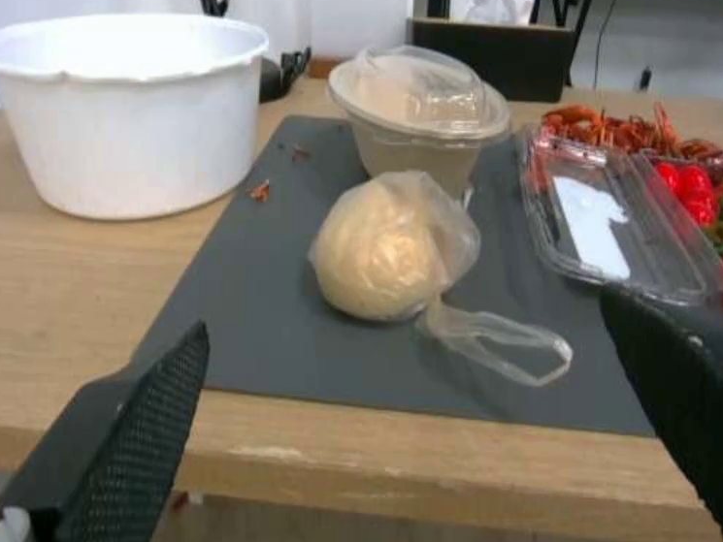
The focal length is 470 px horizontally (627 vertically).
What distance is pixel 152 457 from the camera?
3.52 inches

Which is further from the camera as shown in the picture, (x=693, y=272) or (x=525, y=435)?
(x=693, y=272)

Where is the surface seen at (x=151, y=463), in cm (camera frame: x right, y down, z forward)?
(-4.0, 2.8, 8.9)

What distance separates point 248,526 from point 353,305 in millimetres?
907

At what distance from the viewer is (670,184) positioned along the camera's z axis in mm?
404

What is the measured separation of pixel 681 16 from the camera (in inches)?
99.41

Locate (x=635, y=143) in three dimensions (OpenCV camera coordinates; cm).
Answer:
(27.7, -9.7, 47.8)

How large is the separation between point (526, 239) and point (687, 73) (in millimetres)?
2960

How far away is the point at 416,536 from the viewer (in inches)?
41.27

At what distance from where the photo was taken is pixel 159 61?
502 millimetres

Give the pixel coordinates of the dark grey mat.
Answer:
(270, 310)

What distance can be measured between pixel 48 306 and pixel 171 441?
10.15 inches

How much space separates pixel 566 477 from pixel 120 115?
1.060ft

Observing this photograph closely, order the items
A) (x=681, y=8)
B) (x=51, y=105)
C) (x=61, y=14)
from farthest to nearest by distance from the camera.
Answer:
(x=681, y=8), (x=61, y=14), (x=51, y=105)

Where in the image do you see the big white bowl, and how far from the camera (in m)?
[125,107], 0.327 m

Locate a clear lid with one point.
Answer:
(421, 123)

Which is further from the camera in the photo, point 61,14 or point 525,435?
point 61,14

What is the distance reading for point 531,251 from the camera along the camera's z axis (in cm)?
35.3

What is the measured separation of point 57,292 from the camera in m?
0.309

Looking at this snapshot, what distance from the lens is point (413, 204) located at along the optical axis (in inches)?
10.93
